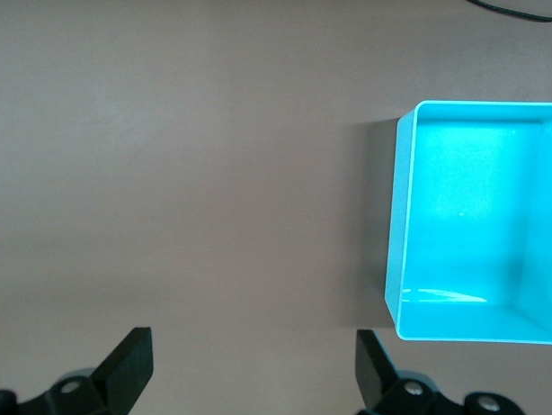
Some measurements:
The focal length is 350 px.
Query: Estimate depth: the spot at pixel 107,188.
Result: 56.7cm
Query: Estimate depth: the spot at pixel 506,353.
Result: 58.0cm
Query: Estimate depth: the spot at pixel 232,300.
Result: 58.5cm
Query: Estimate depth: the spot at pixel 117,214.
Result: 57.3cm
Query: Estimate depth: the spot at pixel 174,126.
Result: 55.0cm
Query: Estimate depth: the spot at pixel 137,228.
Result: 57.4cm
